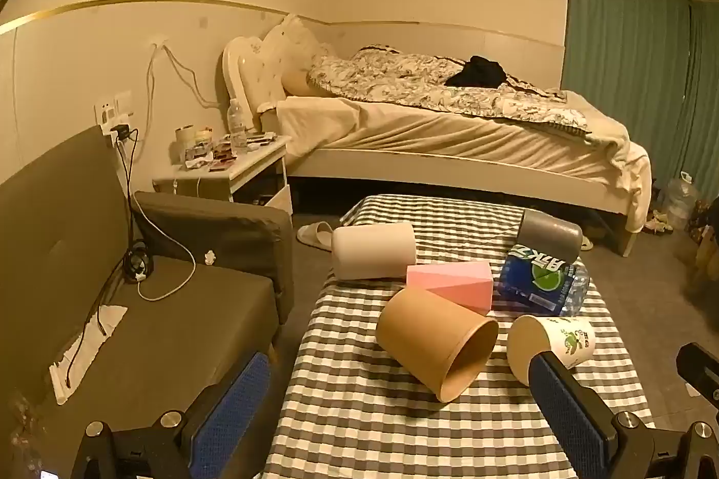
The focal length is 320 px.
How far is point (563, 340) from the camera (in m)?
0.262
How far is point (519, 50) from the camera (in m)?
2.099
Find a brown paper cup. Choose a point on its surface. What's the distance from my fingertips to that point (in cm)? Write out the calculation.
Where the fingertips would meet: pixel (397, 345), depth: about 13.1 cm
Brown paper cup: pixel (445, 343), depth: about 23.7 cm
Forward = object depth - fingertip depth = 23.7 - 13.1 = 10.6 cm
Right of the fingertips: about 3.7 cm
Down from the fingertips: about 2.7 cm
Distance = sqrt(forward^2 + right^2 + down^2) = sqrt(10.6^2 + 3.7^2 + 2.7^2) = 11.5 cm
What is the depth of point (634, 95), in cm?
208.8
